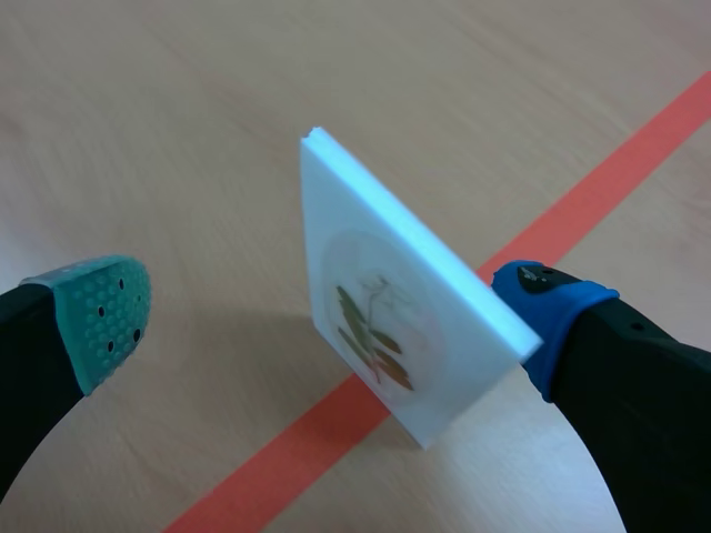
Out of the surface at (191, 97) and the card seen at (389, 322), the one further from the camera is the surface at (191, 97).
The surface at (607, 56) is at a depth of 0.251 meters.
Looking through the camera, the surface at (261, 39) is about 0.252 meters away.
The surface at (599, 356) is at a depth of 0.082 meters.
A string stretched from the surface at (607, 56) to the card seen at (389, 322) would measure 0.244 meters.
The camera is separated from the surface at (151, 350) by 0.163 meters.
